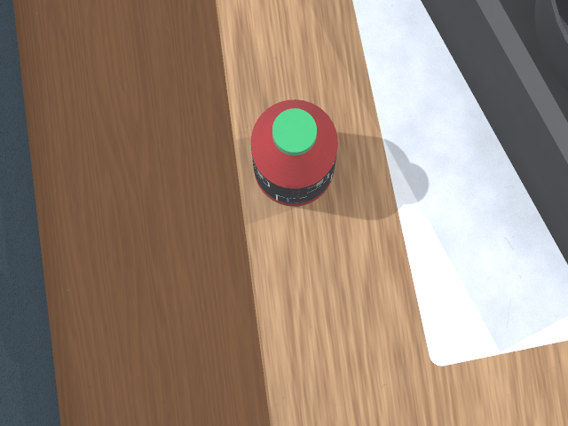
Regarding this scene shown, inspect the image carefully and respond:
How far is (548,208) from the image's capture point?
1.277 metres

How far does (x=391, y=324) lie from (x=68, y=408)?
2.657 feet

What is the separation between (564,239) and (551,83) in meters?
0.127

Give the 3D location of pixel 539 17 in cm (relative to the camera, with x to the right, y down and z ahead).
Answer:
(19.1, -14.6, 130.9)

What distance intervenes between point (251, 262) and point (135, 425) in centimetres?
76.0

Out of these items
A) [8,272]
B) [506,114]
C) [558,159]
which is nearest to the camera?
[558,159]

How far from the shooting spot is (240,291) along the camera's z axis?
6.723 ft

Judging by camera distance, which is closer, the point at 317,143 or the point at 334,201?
the point at 317,143

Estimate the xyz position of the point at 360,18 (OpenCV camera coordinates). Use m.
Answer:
(0.059, -0.149, 1.337)

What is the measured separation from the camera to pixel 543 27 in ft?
4.247

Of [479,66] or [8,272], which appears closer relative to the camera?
[479,66]

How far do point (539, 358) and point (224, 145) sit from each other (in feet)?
2.739

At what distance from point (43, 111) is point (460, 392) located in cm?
92.0

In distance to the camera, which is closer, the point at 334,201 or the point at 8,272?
the point at 334,201

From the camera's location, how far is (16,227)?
6.145 ft

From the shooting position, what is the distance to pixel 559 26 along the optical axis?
4.055ft

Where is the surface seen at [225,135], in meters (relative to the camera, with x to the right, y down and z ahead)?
(-0.069, -0.092, 2.075)

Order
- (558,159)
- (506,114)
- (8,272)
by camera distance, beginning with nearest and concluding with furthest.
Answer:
(558,159)
(506,114)
(8,272)

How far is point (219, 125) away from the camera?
81.74 inches

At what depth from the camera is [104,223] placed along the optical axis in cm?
206.1

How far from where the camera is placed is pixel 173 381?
2.035 m

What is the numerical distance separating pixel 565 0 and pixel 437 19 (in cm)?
10.2

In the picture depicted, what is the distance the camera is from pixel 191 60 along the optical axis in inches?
82.16
